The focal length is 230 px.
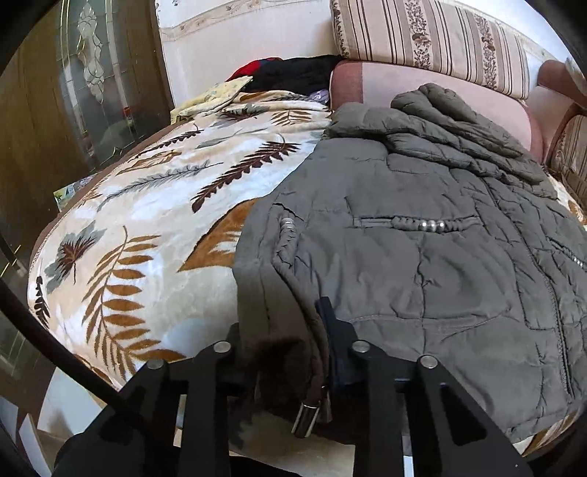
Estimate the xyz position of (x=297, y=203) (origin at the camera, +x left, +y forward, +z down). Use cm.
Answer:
(-0.4, 18.4, -3.5)

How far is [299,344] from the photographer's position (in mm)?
85

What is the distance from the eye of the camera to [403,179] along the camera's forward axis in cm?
22.1

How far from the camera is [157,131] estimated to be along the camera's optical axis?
905 mm

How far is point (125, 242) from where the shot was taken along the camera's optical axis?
213 mm

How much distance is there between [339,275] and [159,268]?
15.8 cm

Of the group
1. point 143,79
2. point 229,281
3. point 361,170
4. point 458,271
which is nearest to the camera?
point 458,271

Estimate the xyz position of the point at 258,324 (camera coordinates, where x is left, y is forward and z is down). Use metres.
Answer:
(0.014, 0.093, 0.034)

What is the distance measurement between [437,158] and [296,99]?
52.0cm

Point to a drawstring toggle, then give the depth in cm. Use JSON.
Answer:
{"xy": [306, 418], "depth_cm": 6.9}

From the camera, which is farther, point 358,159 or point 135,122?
point 135,122

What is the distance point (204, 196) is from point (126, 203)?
0.157m

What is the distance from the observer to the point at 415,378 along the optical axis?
0.060 metres

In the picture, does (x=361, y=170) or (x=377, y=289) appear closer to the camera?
(x=377, y=289)

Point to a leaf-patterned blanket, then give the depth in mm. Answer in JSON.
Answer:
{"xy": [154, 206], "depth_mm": 266}

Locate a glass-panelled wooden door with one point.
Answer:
(84, 92)

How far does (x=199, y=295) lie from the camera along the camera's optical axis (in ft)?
0.522

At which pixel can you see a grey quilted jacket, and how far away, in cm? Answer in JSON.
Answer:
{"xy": [422, 257], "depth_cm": 14.2}

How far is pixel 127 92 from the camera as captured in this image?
64.4cm

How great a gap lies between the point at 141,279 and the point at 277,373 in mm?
162

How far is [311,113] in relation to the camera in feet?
1.761
